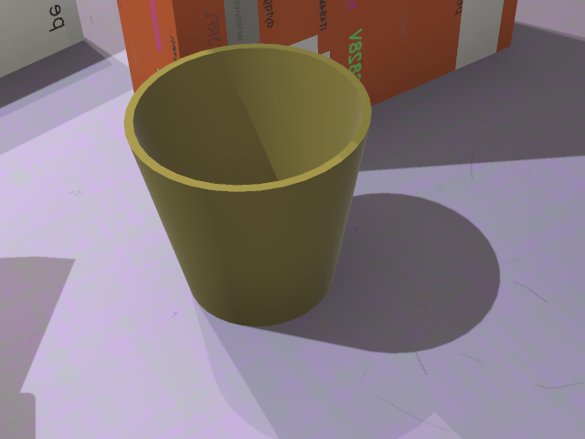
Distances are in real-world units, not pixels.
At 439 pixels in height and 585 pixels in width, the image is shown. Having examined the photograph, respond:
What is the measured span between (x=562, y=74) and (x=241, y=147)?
185 millimetres

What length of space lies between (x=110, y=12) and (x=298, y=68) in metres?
0.212

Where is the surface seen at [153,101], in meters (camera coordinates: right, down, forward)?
(-0.049, -0.041, 0.306)

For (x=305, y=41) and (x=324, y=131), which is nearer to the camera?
(x=324, y=131)

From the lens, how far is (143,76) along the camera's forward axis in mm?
387

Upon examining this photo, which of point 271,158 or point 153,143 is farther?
point 271,158

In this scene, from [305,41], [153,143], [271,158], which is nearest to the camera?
[153,143]

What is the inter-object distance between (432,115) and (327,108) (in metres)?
0.109

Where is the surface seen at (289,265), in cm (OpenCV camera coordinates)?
(-0.1, 1.6, 29.6)

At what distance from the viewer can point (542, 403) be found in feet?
0.967

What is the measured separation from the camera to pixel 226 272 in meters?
0.297

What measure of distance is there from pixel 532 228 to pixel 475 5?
4.86 inches

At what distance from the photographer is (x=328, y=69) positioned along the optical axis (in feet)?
1.018

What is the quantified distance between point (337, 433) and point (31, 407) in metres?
0.105

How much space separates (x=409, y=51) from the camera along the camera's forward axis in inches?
16.21

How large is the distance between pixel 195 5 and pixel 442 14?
0.134 meters

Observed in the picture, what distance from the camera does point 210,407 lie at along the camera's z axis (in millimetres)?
298

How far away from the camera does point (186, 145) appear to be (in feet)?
1.073

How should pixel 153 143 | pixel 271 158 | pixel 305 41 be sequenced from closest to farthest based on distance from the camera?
pixel 153 143
pixel 271 158
pixel 305 41

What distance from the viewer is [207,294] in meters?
0.317

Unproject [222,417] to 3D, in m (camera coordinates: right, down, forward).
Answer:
(-0.023, 0.066, 0.295)

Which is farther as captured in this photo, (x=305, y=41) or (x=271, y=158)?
(x=305, y=41)

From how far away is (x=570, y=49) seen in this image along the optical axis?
17.73 inches
